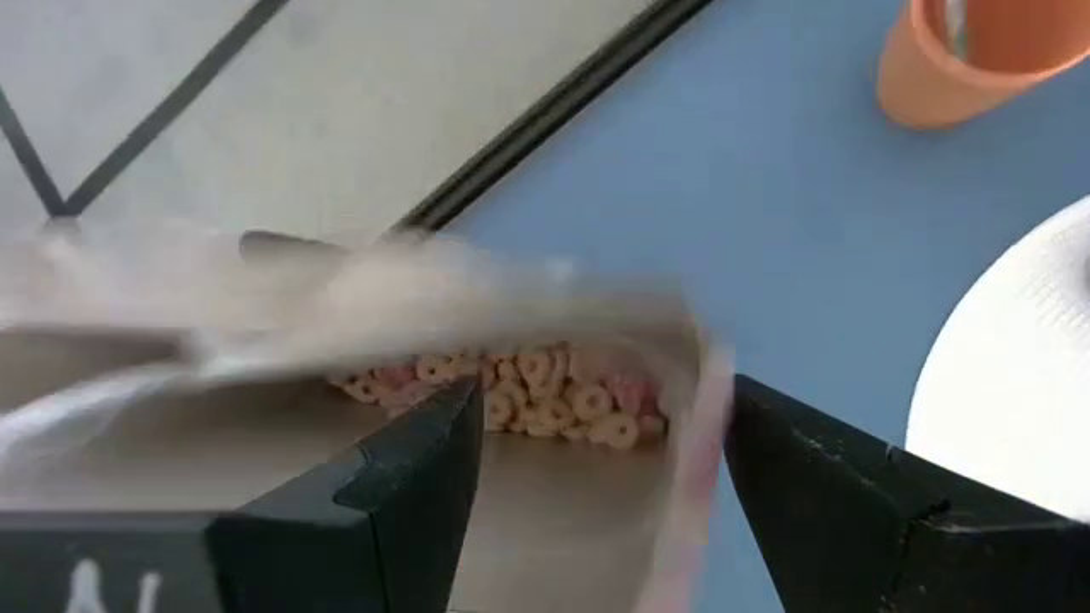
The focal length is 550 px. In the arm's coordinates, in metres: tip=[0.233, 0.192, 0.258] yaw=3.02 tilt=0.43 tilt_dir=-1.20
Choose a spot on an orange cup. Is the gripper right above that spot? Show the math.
Orange cup: at (1027, 33)
Going straight down, the gripper lands at: (652, 352)
Gap right in the image ≈ 0.188 m
Gap up in the image ≈ 0.163 m
Image right, in the arm's axes = (cos(yaw), sin(yaw)) = (cos(3.02), sin(3.02)) = (-0.993, 0.121)
Image up, in the arm's axes = (-sin(yaw), cos(yaw)) = (-0.121, -0.993)
Move = gap right × image right + gap up × image up = 0.188 × (-0.993, 0.121) + 0.163 × (-0.121, -0.993) = (-0.206, -0.139) m
New position = tip + move = (0.233, 0.192) + (-0.206, -0.139) = (0.027, 0.053) m
Distance to move = √((-0.206)² + (-0.139)²) = 0.249 m
Lined up (within 0.02 m)? 0.249 ≥ 0.02, so no
